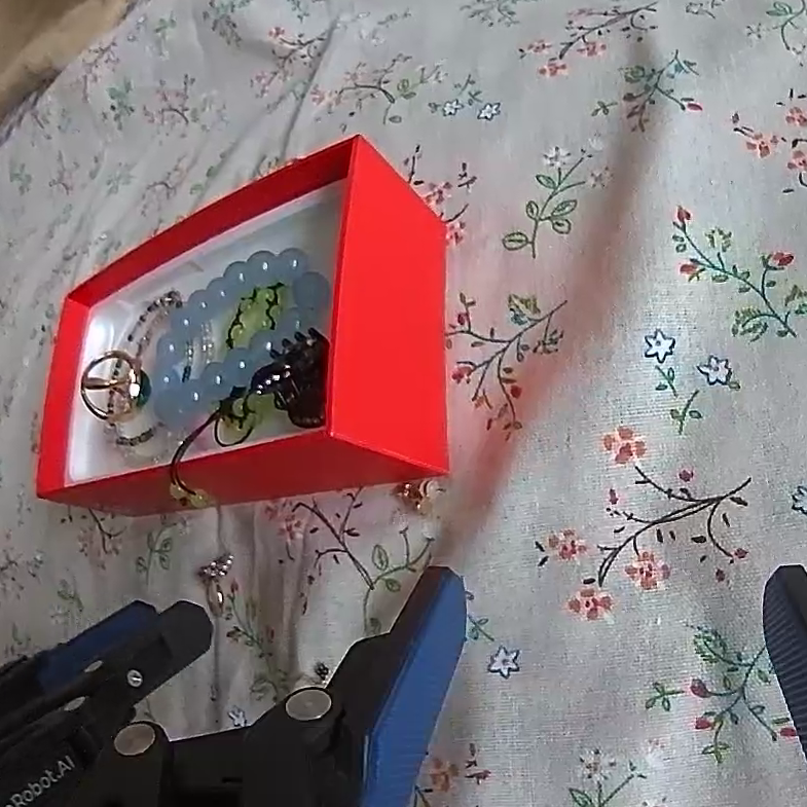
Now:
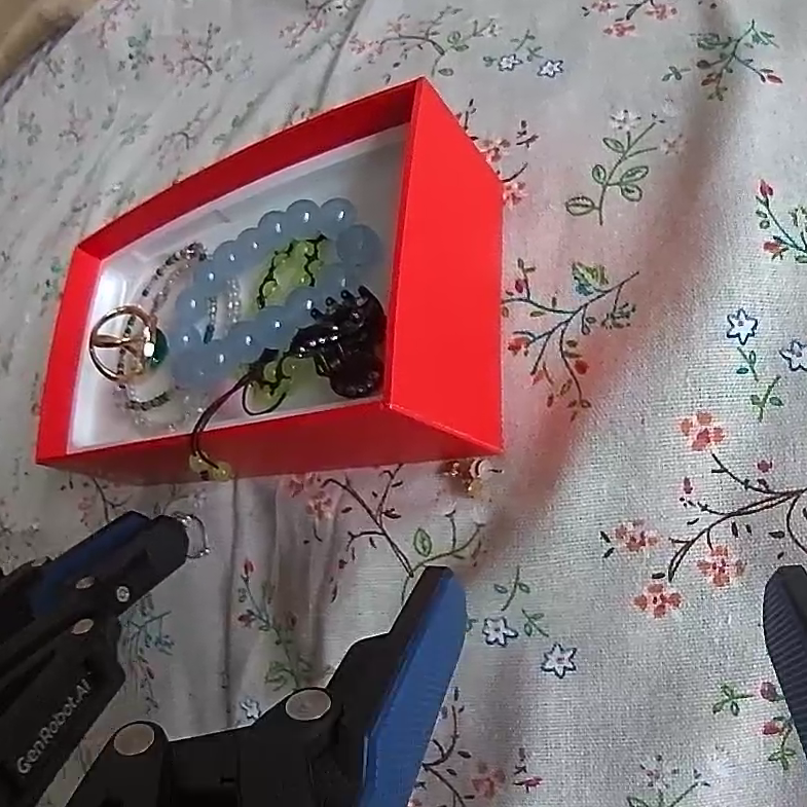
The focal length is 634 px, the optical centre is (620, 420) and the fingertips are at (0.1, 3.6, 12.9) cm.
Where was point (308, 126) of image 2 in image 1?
[264, 183]
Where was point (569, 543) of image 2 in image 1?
[506, 553]
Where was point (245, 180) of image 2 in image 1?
[212, 233]
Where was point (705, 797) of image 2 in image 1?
[642, 788]
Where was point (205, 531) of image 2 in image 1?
[193, 554]
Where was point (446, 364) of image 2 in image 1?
[388, 395]
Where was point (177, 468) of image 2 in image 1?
[163, 498]
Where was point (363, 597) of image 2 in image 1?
[330, 610]
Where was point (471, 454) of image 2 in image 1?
[420, 476]
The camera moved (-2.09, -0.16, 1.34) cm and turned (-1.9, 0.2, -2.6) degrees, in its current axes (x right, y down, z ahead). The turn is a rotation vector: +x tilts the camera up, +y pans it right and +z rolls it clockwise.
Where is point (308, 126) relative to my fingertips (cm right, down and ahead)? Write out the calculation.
Same point in image 1: (264, 183)
Lens distortion: too large to triangulate
Depth by eye ~ 15.5 cm
Right of the camera ~ -9.1 cm
Down from the camera ~ -8.6 cm
Offset = (right, down, depth) - fingertips = (-9.1, -8.6, 15.5) - (0.1, 3.6, 12.9) = (-9.2, -12.2, 2.6) cm
Would closing now pinch that exact spot? no
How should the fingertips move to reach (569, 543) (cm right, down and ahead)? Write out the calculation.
Same point in image 1: (506, 553)
Lens distortion: small
With the camera's turn undone = (506, 553) rotated by (1.9, -0.2, 2.6) degrees = (499, 526)
Shift in x = 499 - 569 = -70 px
Pixels from centre = 499 - 620 = -121 px
Depth = (focal length * move right - pixels from centre * move ahead) / shift = (634 * (-2.09) - (-121) * 1.34) / (-70) = (-1325.06 - (-162.14)) / (-70) = -1162.92 / (-70) = 16.6 cm
Right of the camera = (x - centre x) * depth / focal length = (569 - 620) * 16.6 / 634 = -1.3 cm
Down from the camera = (y - centre y) * depth / focal length = (543 - 420) * 16.6 / 634 = 3.2 cm
Offset = (right, down, depth) - fingertips = (-1.3, 3.2, 16.6) - (0.1, 3.6, 12.9) = (-1.4, -0.4, 3.7) cm
Would closing now pinch that exact spot? no
